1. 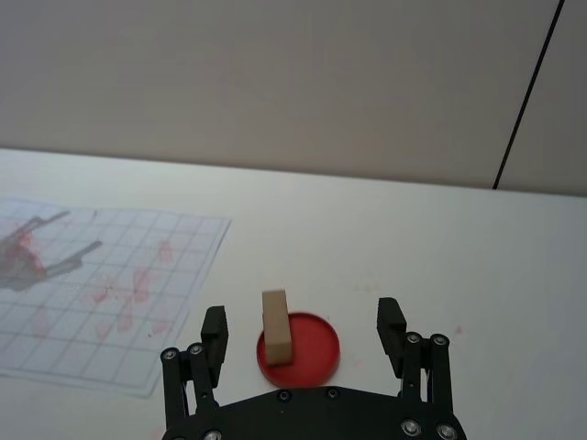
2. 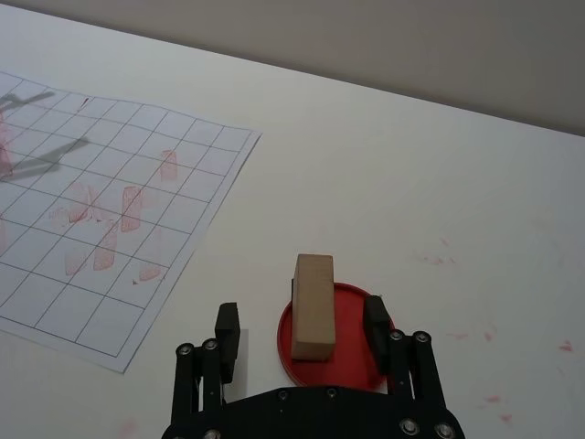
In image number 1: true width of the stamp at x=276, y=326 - 0.018 meters
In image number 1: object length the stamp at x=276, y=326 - 0.054 meters
